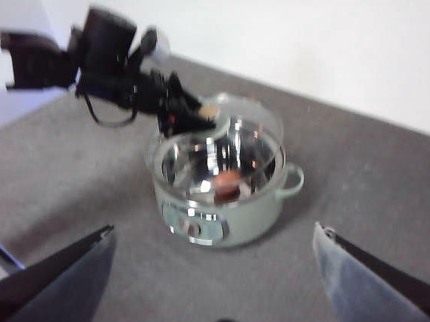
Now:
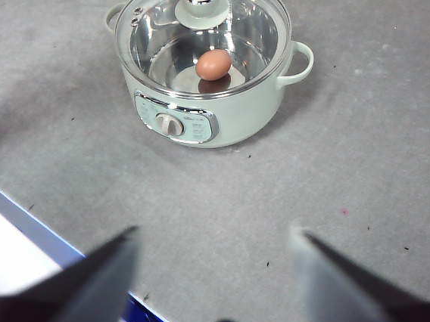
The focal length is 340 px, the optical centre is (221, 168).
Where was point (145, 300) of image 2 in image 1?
out of view
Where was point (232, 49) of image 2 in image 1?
[241, 169]
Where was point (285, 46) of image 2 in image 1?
[282, 167]
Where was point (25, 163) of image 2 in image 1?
hidden
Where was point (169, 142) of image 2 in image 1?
[186, 243]
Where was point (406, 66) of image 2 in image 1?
[385, 182]
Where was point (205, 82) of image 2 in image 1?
[219, 194]
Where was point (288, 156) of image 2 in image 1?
[289, 256]
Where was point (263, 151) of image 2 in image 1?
[267, 252]
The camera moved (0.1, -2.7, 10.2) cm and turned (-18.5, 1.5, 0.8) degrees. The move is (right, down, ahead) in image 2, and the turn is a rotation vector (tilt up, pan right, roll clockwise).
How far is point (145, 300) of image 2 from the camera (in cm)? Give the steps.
Same point in image 1: out of view, so can't triangulate
Depth by eye ≈ 43.5 cm
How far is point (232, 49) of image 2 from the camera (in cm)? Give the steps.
Same point in image 1: (241, 169)
Lens distortion: small
Without the rotation = (241, 169) rotated by (18.5, -1.5, -0.8) degrees = (232, 55)
Shift in y = 55 - 49 = 6 px, too small to triangulate
Depth by eye ≈ 55.3 cm
